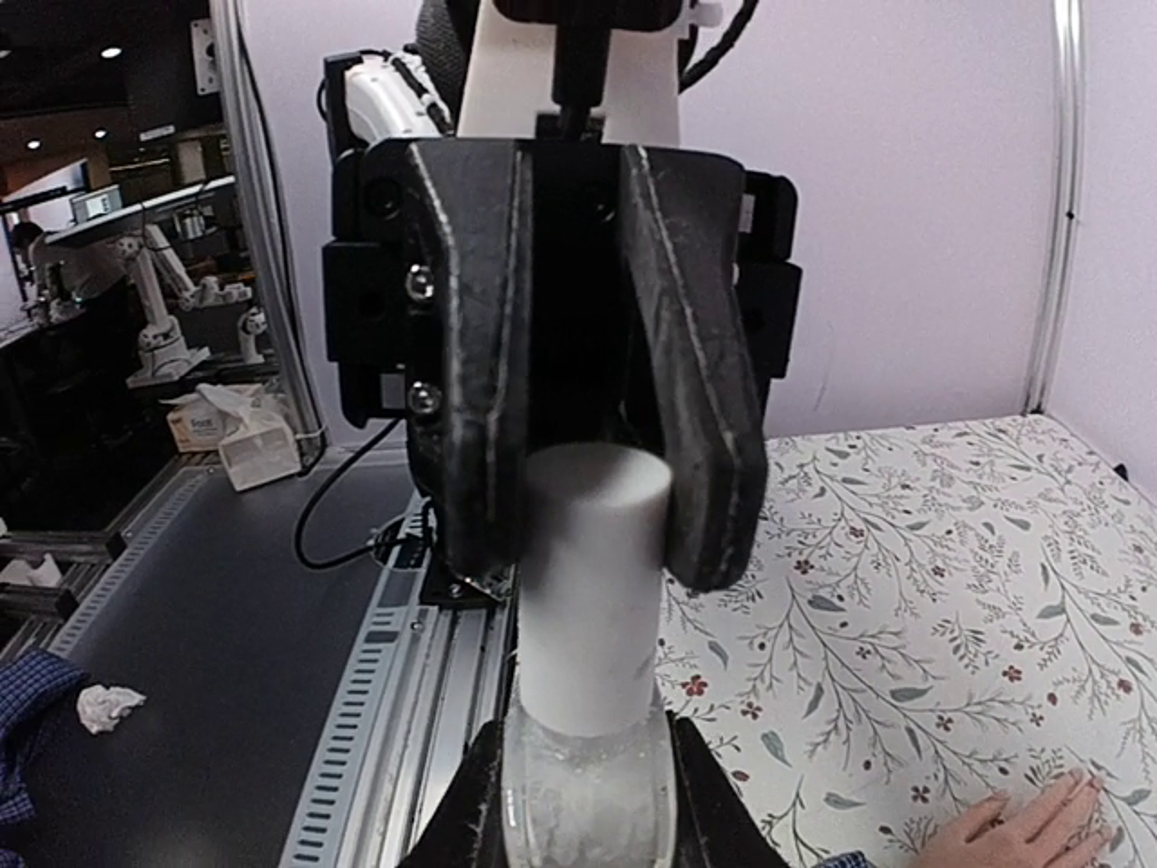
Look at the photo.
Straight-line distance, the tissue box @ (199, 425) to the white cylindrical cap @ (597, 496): 95 centimeters.
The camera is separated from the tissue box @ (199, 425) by 81 centimeters.
